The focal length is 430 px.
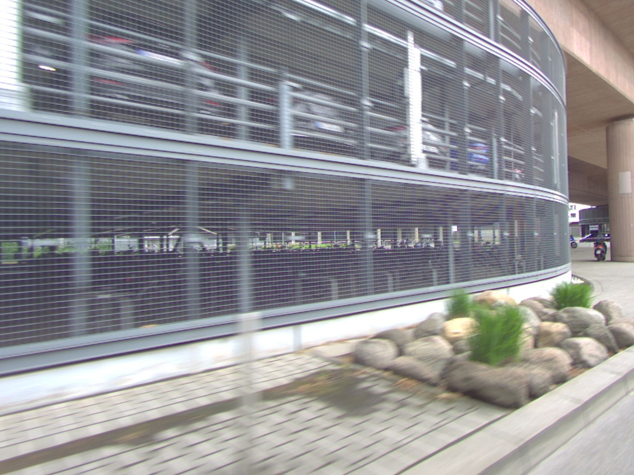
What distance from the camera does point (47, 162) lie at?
413 cm

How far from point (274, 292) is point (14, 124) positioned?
8.06 metres

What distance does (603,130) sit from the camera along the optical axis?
2609 cm

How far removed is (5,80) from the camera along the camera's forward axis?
3505 mm

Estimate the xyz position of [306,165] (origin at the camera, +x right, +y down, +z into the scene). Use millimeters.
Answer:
(-121, -840, 5180)

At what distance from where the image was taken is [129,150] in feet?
13.0

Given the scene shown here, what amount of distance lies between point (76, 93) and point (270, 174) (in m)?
2.14

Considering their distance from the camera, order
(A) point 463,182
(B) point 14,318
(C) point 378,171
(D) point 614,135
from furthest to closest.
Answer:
(D) point 614,135
(B) point 14,318
(A) point 463,182
(C) point 378,171

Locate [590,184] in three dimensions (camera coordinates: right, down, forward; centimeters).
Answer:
(4027, -753, 6130)

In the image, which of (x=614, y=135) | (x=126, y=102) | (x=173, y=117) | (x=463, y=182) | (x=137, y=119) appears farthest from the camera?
(x=614, y=135)

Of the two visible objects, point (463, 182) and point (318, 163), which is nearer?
point (318, 163)

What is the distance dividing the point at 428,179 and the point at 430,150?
712 millimetres

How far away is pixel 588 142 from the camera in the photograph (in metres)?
29.3

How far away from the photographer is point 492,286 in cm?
778

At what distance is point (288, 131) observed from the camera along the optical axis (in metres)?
5.25

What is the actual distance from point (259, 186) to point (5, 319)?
668cm

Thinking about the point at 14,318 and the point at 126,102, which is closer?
the point at 126,102

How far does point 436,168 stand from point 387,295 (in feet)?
15.2

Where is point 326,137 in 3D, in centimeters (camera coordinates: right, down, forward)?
(12, -124, 546)

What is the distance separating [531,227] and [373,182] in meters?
4.46

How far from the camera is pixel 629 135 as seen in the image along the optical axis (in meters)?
22.1

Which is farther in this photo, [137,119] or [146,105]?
[137,119]

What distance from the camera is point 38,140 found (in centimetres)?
356
